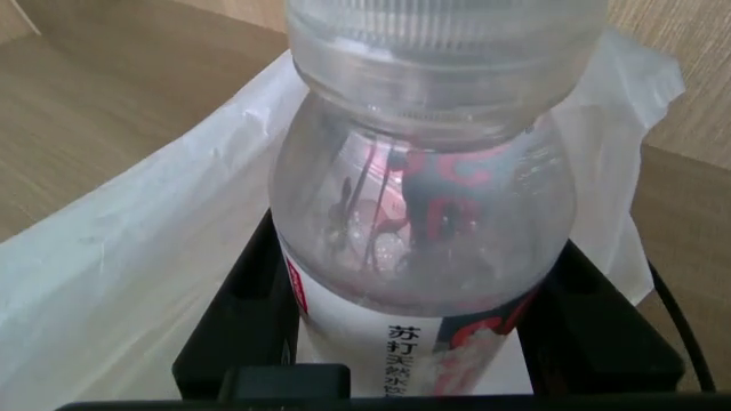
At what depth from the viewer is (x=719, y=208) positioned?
0.268 m

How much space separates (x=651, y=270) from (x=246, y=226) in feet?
0.879

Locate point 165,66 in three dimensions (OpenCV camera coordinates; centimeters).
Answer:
(-22.4, -15.4, 41.8)

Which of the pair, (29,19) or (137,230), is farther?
(29,19)

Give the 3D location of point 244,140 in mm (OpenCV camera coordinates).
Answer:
(-99, -52, 308)

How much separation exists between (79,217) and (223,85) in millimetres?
190

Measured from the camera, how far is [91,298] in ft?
0.753

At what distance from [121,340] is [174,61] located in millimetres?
335

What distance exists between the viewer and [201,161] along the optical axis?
0.298 meters

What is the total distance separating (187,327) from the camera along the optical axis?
216 mm

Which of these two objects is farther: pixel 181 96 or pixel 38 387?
pixel 181 96

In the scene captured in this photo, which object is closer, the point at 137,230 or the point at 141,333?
the point at 141,333

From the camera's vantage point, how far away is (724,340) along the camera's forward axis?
0.671 ft

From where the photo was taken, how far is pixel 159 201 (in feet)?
0.903

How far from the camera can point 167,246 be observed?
254mm

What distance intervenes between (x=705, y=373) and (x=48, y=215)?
42.6 centimetres

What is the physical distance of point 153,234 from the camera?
26.0 cm
